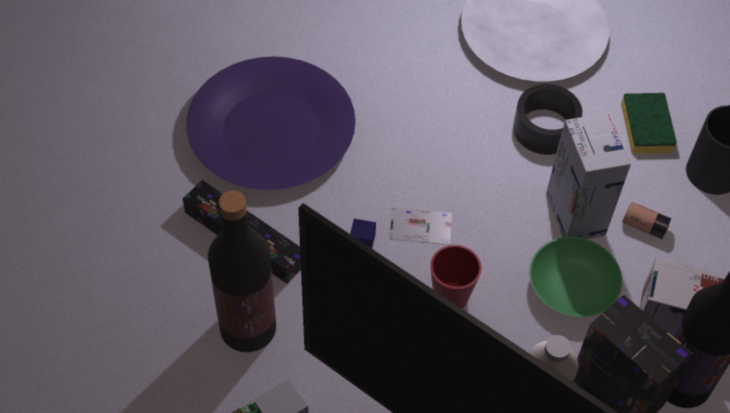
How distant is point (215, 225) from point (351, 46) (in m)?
0.406

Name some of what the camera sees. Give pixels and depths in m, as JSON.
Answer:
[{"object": "cup", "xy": [455, 273], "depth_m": 1.619}, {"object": "bowl", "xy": [575, 276], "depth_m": 1.645}]

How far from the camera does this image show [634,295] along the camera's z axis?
1.635 meters

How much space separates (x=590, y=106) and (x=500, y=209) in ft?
0.803

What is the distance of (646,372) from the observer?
4.599 ft

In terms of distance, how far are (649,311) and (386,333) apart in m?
0.454

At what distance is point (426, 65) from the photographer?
185.9 centimetres

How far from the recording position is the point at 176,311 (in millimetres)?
1605

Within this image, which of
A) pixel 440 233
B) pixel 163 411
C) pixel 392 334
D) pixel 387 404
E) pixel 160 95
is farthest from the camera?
pixel 160 95

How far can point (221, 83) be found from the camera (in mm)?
1807

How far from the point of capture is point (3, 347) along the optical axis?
1.569m

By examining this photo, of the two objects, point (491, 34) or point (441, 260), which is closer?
point (441, 260)

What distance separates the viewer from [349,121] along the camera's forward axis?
1.766 metres

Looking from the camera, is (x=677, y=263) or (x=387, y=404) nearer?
(x=387, y=404)

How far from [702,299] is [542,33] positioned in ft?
2.119

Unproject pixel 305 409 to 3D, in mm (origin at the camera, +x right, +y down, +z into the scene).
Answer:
(-75, 256, 1494)

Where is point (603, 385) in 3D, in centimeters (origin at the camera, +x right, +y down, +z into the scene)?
(30.1, 22.6, 150.1)

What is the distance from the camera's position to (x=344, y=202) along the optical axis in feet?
5.614
